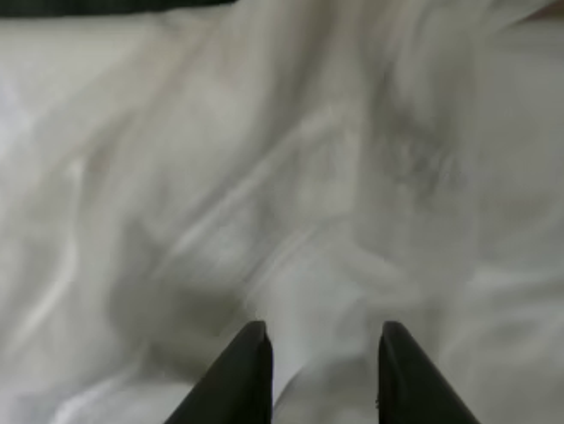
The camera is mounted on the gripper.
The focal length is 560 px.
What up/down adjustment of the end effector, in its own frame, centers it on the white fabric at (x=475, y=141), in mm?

Shift 21 mm up.

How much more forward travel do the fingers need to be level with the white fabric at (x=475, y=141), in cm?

4 cm from the fingertips.

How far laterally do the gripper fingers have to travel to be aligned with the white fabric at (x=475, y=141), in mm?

Looks like 32 mm to the right.

